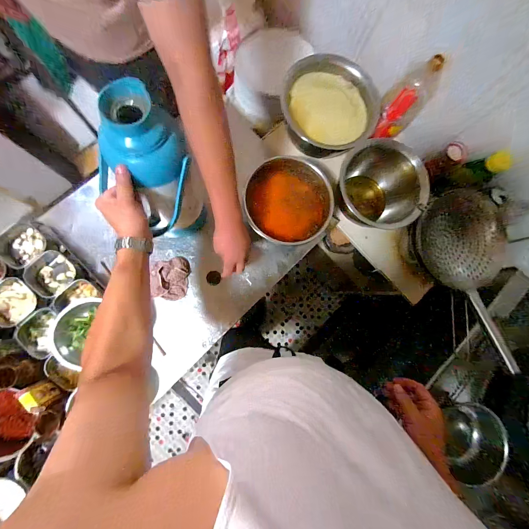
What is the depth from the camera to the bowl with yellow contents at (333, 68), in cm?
78.4
